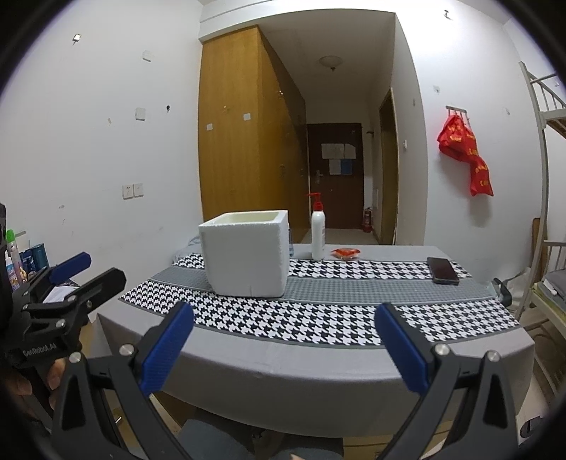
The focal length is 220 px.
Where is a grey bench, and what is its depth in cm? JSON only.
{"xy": [318, 357], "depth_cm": 28.1}
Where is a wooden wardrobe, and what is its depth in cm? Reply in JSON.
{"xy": [244, 141], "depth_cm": 161.8}
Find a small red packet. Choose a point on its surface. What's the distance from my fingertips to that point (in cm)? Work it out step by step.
Where the fingertips would meet: at (285, 300), depth ≈ 12.9 cm
Small red packet: at (345, 252), depth ≈ 64.4 cm
Ahead = object depth - fingertip depth = 64.4 - 12.9 = 51.5 cm
Right of the fingertips ≈ 18.8 cm
Down from the fingertips ≈ -0.1 cm
Total distance = √(ahead² + right² + down²) = √(51.5² + 18.8² + (-0.1)²) = 54.8 cm
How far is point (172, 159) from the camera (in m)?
1.440
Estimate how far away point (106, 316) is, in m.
0.351
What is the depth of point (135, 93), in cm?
93.1
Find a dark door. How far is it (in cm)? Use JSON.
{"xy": [334, 177], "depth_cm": 394.0}
